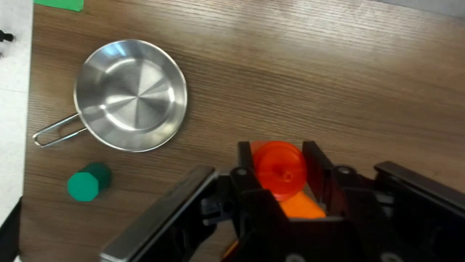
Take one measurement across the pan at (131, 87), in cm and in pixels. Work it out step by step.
Actual size ~ 13.0 cm
Edge pixels: (108, 145), (113, 42)
Apparent size = sqrt((113 - 108)**2 + (145 - 42)**2) = 103 px
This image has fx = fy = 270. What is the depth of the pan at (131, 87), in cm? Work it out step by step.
Distance = focal length * actual size / apparent size = 270 * 13.0 / 103 = 34.1 cm
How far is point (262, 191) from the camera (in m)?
0.104
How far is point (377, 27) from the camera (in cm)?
34.1
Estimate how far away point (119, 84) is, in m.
0.346
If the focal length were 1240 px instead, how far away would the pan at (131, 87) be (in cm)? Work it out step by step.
Distance = focal length * actual size / apparent size = 1240 * 13.0 / 103 = 156.5 cm
